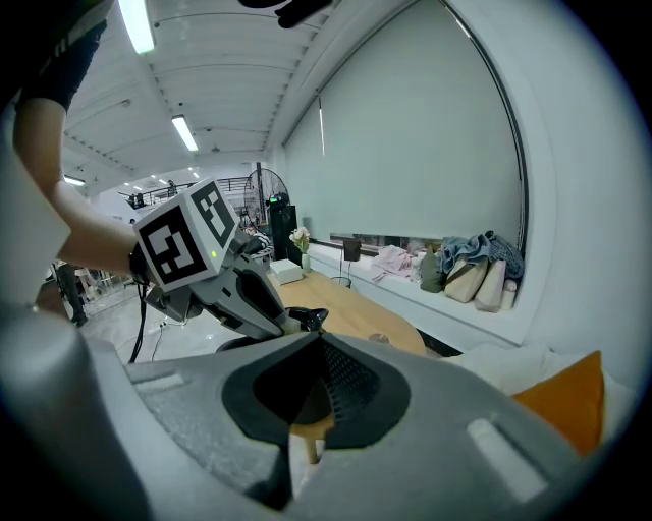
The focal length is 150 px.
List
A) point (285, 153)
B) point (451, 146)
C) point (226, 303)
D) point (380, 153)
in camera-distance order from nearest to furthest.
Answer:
point (226, 303) < point (451, 146) < point (380, 153) < point (285, 153)

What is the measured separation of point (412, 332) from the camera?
0.400 m

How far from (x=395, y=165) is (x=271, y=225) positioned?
4.854 feet

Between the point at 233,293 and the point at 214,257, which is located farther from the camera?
the point at 233,293

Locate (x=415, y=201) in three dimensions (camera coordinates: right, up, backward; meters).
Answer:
(0.620, 0.384, -0.943)

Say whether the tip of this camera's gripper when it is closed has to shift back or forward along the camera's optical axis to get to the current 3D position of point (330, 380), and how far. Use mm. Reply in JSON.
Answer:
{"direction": "back", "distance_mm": 22}

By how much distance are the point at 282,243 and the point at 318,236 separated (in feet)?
1.933

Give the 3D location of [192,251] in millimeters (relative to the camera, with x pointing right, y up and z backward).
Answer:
(-93, 4, -88)

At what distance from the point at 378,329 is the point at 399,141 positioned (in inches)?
47.30

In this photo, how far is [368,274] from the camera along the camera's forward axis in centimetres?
115.6

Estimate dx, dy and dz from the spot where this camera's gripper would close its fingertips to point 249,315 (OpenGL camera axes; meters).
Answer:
(-0.073, -0.008, -0.040)

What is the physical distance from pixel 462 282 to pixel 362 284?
0.759 m

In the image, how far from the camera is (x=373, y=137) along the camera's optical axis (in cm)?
105.9

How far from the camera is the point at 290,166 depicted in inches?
104.63

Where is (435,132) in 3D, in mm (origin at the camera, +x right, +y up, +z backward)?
(675, 766, -667)

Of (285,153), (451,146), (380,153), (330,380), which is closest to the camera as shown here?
(330,380)

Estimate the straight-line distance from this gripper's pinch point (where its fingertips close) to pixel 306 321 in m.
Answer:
0.123

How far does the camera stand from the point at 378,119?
95.4 cm

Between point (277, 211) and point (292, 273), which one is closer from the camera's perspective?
point (292, 273)

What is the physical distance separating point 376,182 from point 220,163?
3.931 m

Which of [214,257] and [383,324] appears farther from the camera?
[383,324]

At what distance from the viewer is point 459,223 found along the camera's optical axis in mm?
727

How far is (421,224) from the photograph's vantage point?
94.9 cm

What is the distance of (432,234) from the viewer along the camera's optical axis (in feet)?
2.952

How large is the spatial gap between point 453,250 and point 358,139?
1240 mm

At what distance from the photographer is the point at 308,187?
2.232 metres

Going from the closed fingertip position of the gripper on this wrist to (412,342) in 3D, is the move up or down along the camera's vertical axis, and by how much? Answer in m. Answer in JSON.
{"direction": "down", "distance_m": 0.183}
